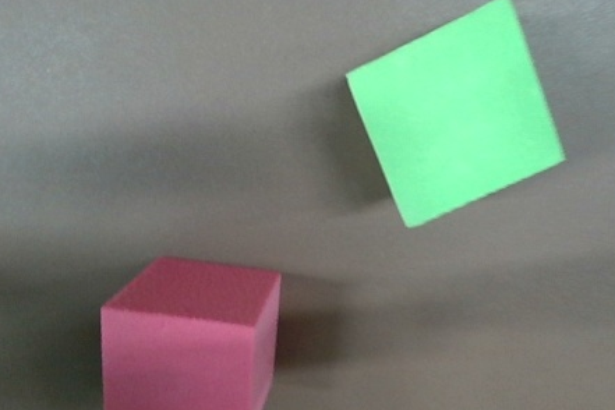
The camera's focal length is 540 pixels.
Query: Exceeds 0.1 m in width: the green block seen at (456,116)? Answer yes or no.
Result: no
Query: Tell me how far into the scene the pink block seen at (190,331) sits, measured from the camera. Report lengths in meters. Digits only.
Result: 0.200
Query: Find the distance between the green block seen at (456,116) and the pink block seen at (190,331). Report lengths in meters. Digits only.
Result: 0.124
